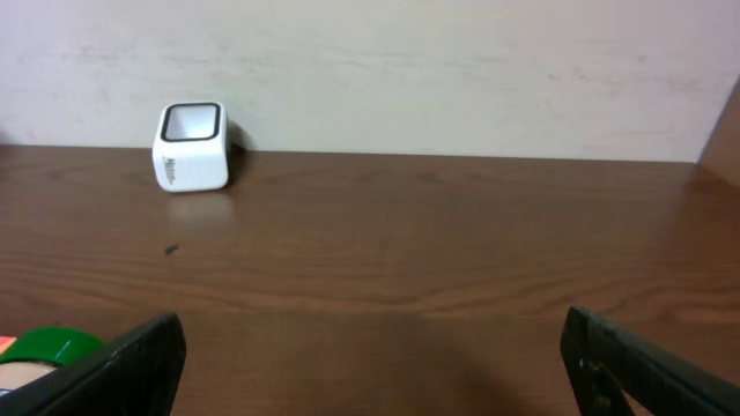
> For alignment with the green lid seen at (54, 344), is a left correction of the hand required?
Yes.
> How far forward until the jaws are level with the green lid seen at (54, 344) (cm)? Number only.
8.5
